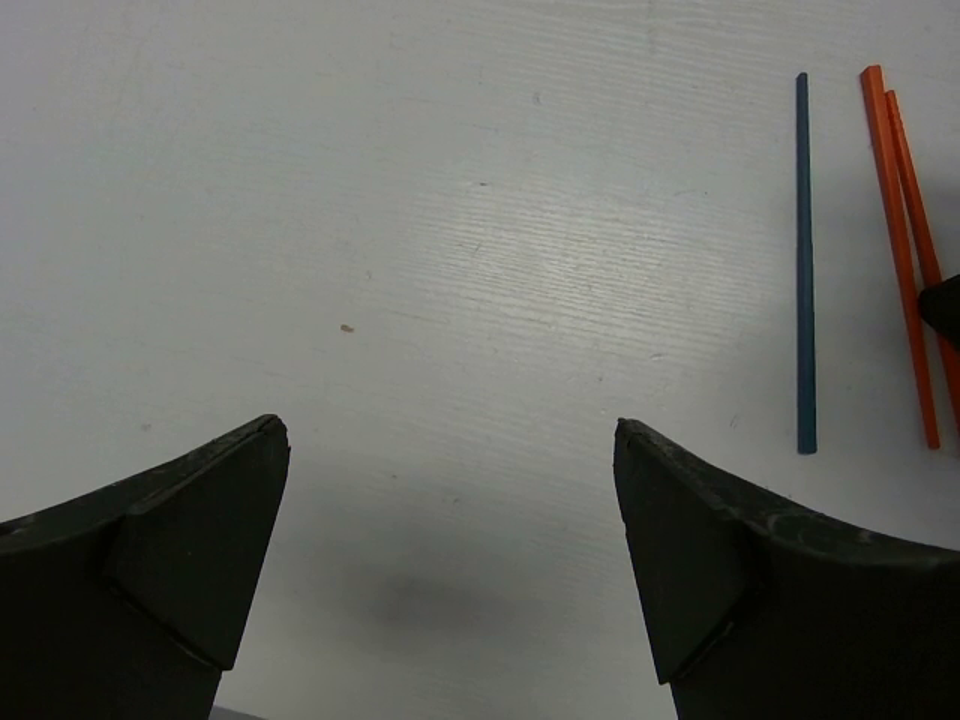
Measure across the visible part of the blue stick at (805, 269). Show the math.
True size ≈ 18.8 cm
Edge pixels: (804, 72), (807, 453)
Size in pixels = sqrt((807 - 804)^2 + (453 - 72)^2) = 381 px
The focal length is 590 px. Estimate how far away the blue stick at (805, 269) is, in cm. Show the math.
Distance from the camera = focal length * true size / size in pixels = 590 * 18.8 / 381 = 29.1 cm
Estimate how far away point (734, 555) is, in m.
0.080
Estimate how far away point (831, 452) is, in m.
0.285
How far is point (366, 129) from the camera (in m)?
0.307
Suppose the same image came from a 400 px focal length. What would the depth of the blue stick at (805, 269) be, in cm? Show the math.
Distance from the camera = focal length * true size / size in pixels = 400 * 18.8 / 381 = 19.7 cm
